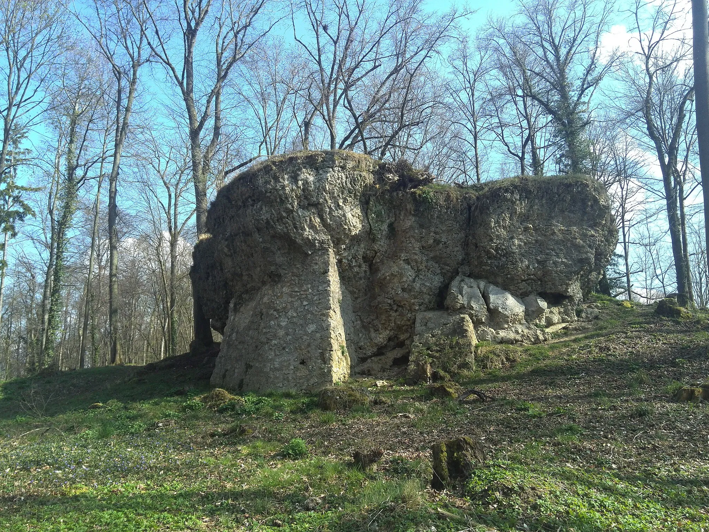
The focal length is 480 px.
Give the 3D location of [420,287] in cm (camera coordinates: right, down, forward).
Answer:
(183, 58, 1316)

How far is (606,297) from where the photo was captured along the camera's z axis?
614 inches

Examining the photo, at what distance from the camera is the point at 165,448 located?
25.3 ft

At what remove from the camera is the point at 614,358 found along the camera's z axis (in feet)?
35.6

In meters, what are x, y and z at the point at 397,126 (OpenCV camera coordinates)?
(1.67, -5.37, 18.36)

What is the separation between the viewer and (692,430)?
6793 millimetres

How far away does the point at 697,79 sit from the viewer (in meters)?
10.8

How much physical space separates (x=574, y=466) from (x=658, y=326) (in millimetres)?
8708

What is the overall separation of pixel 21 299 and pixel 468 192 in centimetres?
3242

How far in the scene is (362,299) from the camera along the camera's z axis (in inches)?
526

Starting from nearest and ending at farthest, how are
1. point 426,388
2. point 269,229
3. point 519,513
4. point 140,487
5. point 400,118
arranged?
point 519,513 < point 140,487 < point 426,388 < point 269,229 < point 400,118

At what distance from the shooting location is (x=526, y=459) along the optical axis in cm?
607

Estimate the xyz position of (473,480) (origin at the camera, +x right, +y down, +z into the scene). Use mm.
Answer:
(1342, 2427, 5387)

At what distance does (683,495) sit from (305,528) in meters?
4.01

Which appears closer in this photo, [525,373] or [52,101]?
[525,373]

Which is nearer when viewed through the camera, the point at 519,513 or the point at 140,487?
the point at 519,513

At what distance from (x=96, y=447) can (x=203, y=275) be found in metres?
9.04

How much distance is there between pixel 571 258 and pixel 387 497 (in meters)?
10.6

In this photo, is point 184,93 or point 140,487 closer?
point 140,487

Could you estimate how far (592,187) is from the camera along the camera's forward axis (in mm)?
13991

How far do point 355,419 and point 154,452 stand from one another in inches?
134

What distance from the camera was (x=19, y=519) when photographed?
4.84 meters

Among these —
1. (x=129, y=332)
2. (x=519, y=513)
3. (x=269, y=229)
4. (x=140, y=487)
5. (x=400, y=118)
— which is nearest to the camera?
(x=519, y=513)
